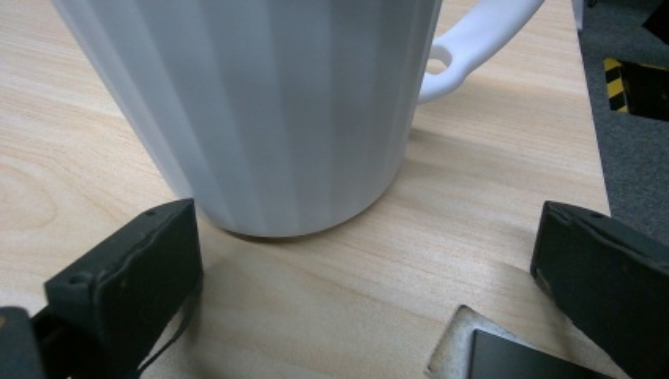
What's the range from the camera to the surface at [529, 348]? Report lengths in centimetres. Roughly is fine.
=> about 8 cm
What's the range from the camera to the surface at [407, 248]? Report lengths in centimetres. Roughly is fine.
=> about 10 cm
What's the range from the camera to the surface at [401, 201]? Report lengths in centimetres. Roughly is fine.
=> about 11 cm
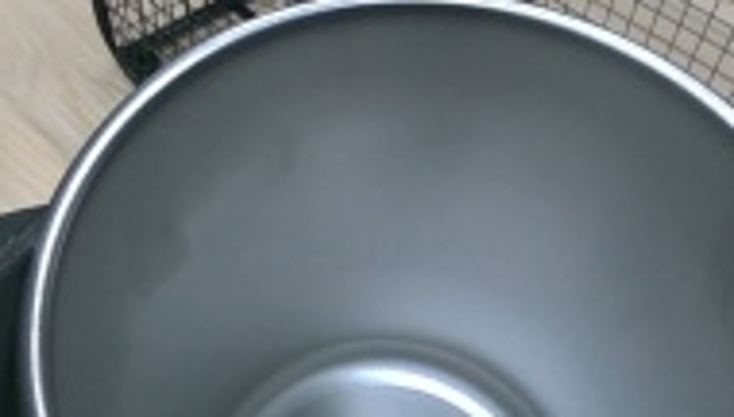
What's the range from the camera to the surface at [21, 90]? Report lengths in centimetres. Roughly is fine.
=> about 42 cm
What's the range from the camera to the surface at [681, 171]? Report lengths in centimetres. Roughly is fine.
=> about 10 cm
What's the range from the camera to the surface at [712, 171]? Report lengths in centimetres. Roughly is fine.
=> about 9 cm
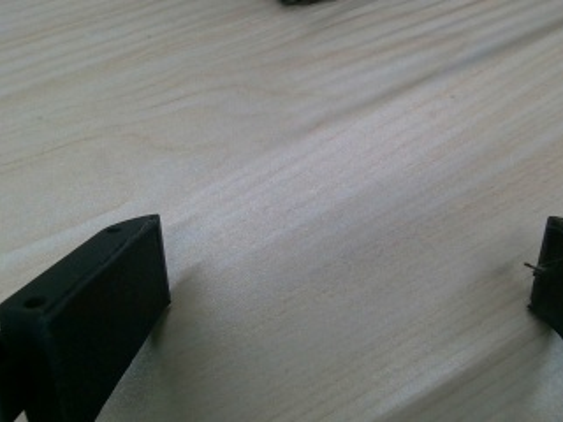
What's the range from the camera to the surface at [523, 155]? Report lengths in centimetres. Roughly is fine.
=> about 11 cm
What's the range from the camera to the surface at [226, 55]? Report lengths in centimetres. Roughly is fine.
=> about 14 cm
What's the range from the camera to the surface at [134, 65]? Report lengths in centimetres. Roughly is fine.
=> about 14 cm
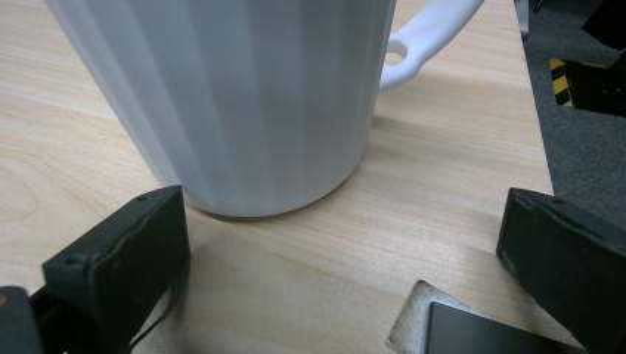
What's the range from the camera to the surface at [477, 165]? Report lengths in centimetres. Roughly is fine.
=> about 12 cm
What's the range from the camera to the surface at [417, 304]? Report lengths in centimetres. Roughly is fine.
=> about 9 cm
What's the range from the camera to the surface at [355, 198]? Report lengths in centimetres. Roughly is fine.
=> about 11 cm
